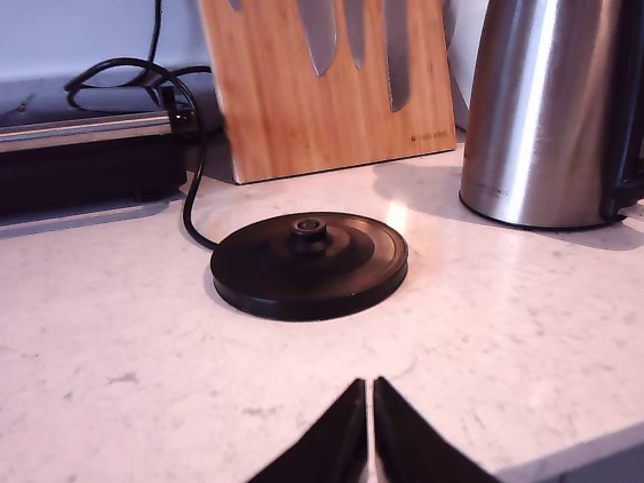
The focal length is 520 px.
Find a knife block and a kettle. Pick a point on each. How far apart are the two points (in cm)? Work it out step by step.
Knife block: at (294, 120), depth ~ 59.5 cm
Kettle: at (571, 73), depth ~ 40.2 cm
Gap in the image plane ~ 23.9 cm
Depth gap = 59.5 - 40.2 = 19.3 cm
Total distance = sqrt(gap in the image plane**2 + depth gap**2) = sqrt(23.9**2 + 19.3**2) = 30.7 cm
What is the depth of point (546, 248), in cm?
43.0
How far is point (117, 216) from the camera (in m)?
0.51
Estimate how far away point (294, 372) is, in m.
0.30
